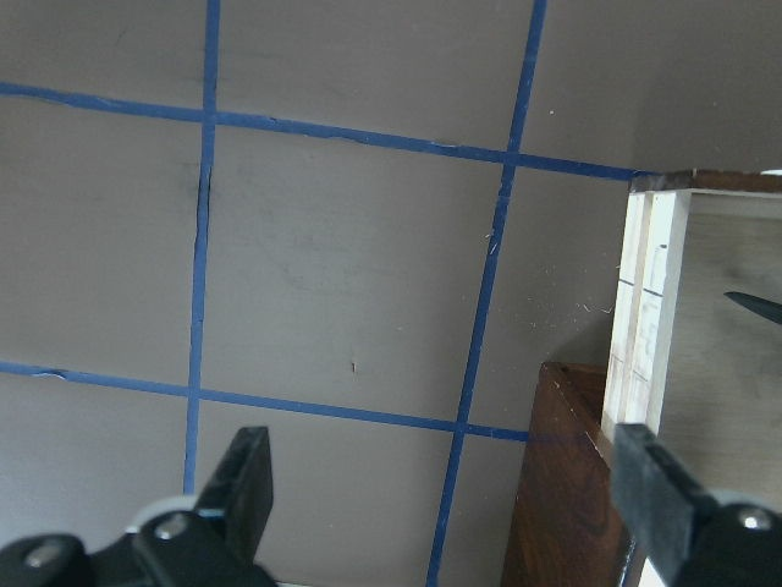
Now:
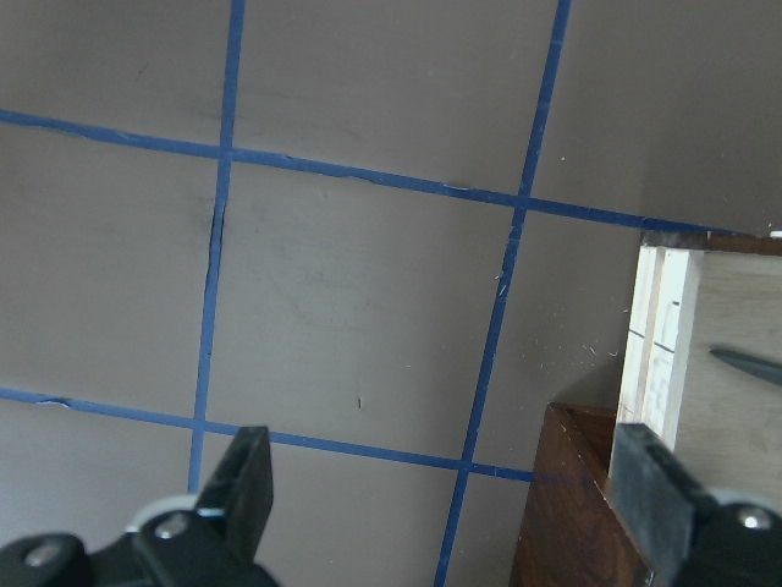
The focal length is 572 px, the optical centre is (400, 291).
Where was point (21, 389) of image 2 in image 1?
[16, 362]
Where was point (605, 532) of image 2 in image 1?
[597, 482]
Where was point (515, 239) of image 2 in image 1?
[504, 196]
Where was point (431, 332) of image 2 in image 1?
[423, 293]
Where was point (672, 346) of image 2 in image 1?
[660, 290]
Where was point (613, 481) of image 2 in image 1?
on the gripper
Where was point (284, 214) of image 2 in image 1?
[270, 177]
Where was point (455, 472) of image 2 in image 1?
[451, 434]
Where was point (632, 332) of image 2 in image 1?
[621, 281]
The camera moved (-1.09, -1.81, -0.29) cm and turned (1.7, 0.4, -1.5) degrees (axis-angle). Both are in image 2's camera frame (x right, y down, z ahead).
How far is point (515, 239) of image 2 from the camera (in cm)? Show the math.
Match in image 1: (504, 196)
Lens distortion: small
Corrected for the turn = (504, 196) rotated by (-1.7, -0.4, 1.5) degrees = (502, 216)
Disparity in y = 216 - 239 = -23 px
Pixels from centre = 216 - 291 = -75 px
Depth = (focal length * move down - pixels from centre * move ahead) / disparity = (572 * (-1.81) - (-75) * (-0.29)) / (-23) = (-1035.32 - 21.75) / (-23) = -1057.07 / (-23) = 46.0 cm
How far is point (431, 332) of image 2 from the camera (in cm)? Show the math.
Match in image 1: (423, 293)
Lens distortion: small
Corrected for the turn = (423, 293) rotated by (-1.7, -0.4, 1.5) degrees = (419, 311)
Disparity in y = 311 - 332 = -21 px
Pixels from centre = 311 - 291 = 20 px
Depth = (focal length * move down - pixels from centre * move ahead) / disparity = (572 * (-1.81) - 20 * (-0.29)) / (-21) = (-1035.32 - (-5.8)) / (-21) = -1029.52 / (-21) = 49.0 cm
